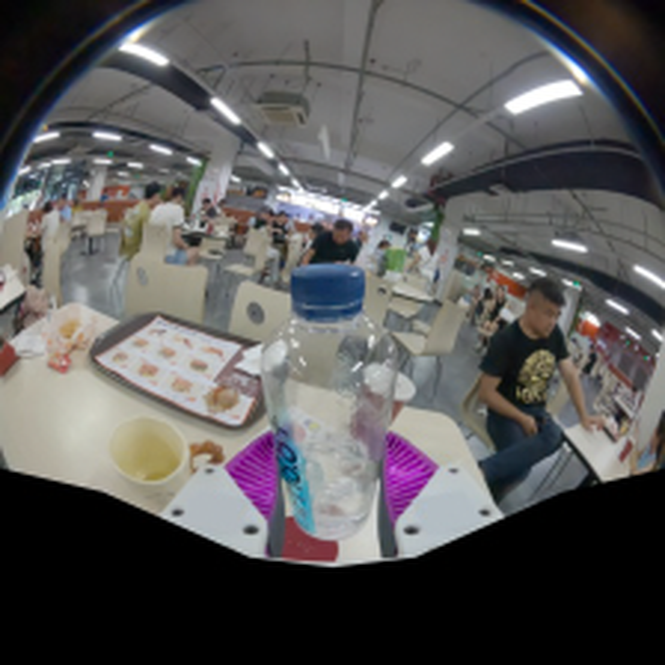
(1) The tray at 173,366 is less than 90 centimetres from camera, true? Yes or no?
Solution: Yes.
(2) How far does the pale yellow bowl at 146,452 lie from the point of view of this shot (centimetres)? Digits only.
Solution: 21.5
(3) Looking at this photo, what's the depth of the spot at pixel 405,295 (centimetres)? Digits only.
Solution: 203.9
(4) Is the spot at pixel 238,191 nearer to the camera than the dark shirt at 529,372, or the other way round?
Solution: dark shirt at 529,372
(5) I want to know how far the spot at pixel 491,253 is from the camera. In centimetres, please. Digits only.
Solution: 651.6
